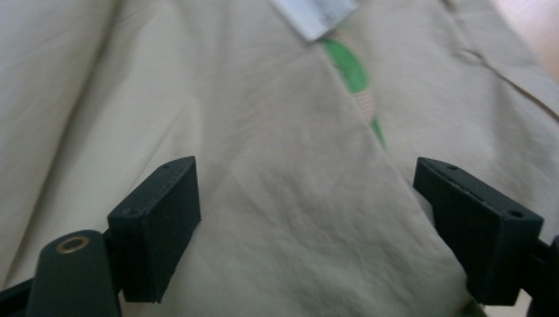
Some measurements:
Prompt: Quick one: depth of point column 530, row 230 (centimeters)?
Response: about 6.8 centimeters

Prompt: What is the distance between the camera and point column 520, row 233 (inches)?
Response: about 2.7 inches

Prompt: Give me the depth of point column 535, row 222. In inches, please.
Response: about 2.7 inches

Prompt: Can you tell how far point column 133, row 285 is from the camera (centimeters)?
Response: about 7.1 centimeters

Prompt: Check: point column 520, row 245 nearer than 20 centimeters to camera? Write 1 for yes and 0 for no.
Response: 1

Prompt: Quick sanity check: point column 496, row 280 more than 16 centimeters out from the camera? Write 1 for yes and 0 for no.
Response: 0

